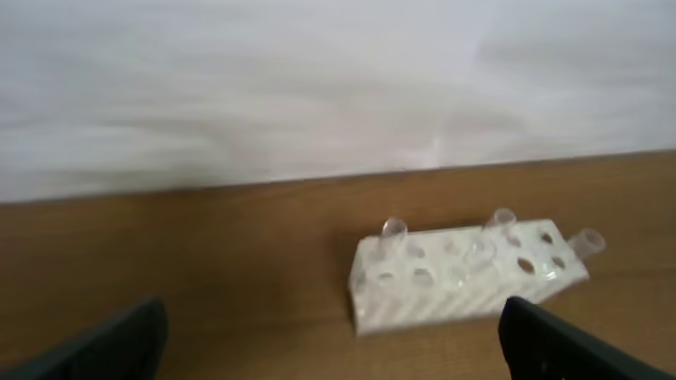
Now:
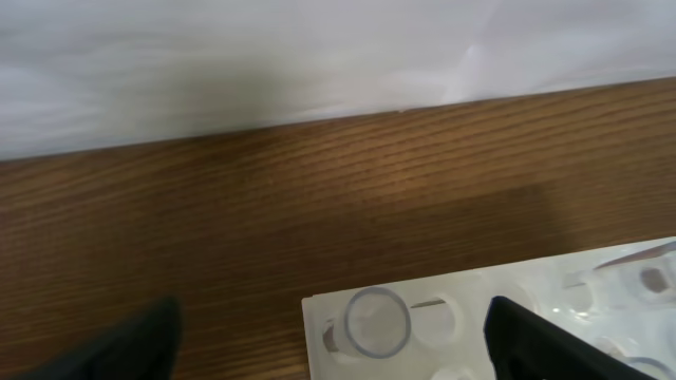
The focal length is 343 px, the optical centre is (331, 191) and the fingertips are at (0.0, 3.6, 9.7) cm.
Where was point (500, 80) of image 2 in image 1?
[457, 155]
